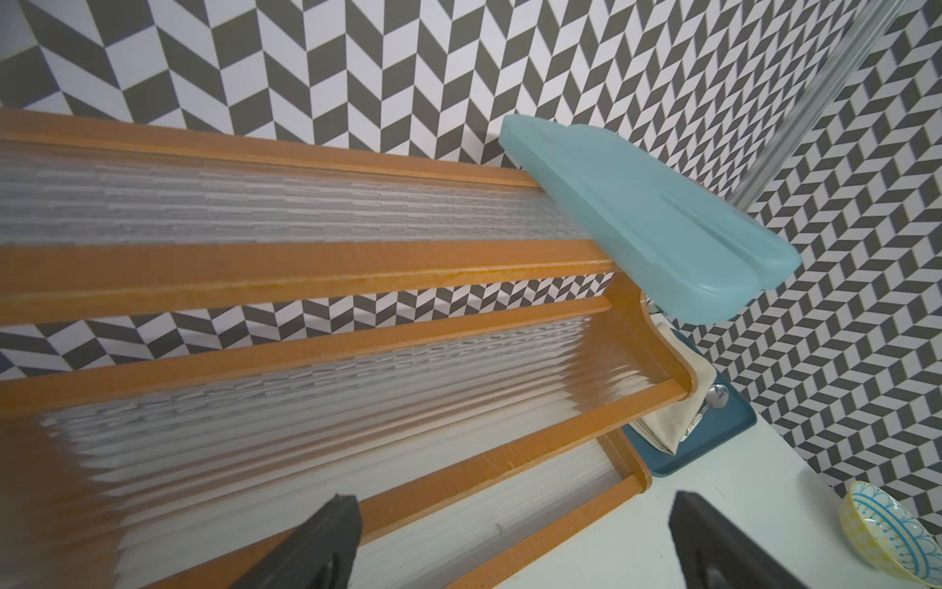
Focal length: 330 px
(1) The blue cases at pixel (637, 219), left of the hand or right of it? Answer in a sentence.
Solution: The blue cases at pixel (637, 219) is positioned to the gripper's right.
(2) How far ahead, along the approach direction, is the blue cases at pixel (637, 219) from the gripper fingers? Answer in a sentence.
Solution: For the fingertips to be even with the blue cases at pixel (637, 219), the arm must advance 5.0 in.
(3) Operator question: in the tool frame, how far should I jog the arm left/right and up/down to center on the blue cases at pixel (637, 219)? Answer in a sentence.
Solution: In the tool frame, pointing the fingers straight at the blue cases at pixel (637, 219) calls for a shift of 3.2 in to the right and 1.9 in up.
